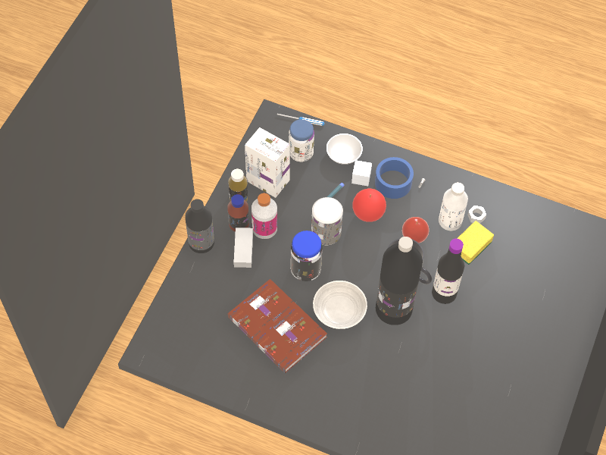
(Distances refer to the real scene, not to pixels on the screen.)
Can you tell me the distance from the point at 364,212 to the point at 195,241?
0.42 metres

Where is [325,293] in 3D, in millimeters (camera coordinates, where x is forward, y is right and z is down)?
(2784, 53, 155)

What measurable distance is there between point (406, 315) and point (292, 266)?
29.2 cm

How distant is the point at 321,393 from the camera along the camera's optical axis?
2.67m

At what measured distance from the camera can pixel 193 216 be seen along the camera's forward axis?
2733mm

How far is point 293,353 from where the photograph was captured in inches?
106.23

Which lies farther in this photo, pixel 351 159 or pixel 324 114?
pixel 324 114

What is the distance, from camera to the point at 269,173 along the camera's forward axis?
2.86 metres

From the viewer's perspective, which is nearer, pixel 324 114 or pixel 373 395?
pixel 373 395

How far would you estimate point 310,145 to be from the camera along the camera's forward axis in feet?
9.64

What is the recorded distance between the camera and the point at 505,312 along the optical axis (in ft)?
9.12

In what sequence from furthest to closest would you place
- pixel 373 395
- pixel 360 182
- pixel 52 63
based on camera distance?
pixel 360 182 > pixel 373 395 > pixel 52 63

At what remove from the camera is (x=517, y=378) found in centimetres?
269.4

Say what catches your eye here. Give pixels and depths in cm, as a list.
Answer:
- bottle [199, 227]: 274.7 cm
- bowl [344, 149]: 300.9 cm

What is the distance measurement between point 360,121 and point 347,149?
859mm

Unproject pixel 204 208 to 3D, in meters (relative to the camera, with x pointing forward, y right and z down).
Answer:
(2.742, -0.229, -0.043)

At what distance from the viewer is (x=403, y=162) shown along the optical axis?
9.638 feet

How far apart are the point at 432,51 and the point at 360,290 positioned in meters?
1.48
